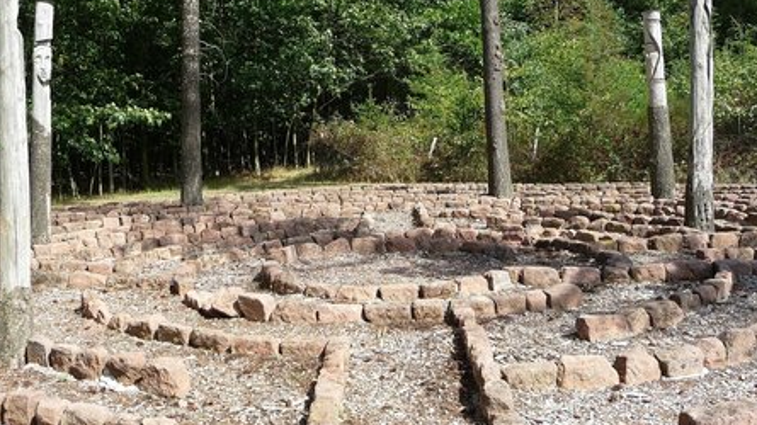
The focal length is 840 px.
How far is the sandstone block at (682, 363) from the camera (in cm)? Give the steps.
Endpoints: (654, 354), (703, 354)
True size ≈ 26.5 cm
Size in pixels = 703 - 654 = 49 px
Depth = focal length · true size / size in pixels = 840 · 26.5 / 49 = 454.3 cm
